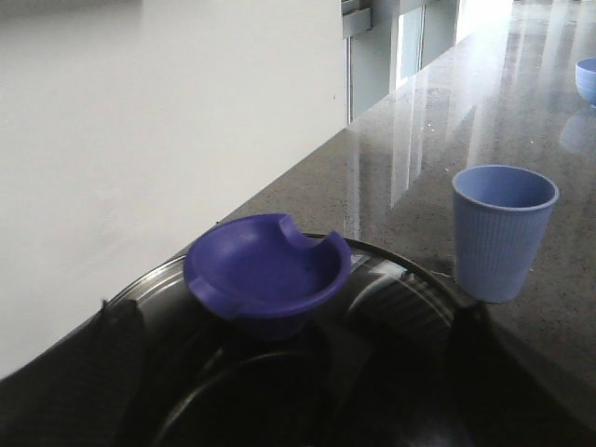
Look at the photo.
length of the pale blue cup seen at (506, 216): 12.3 centimeters
range to the pale blue cup seen at (506, 216): 36.6 centimeters
sensor-to-blue bowl seen at (262, 275) distance: 18.0 centimeters
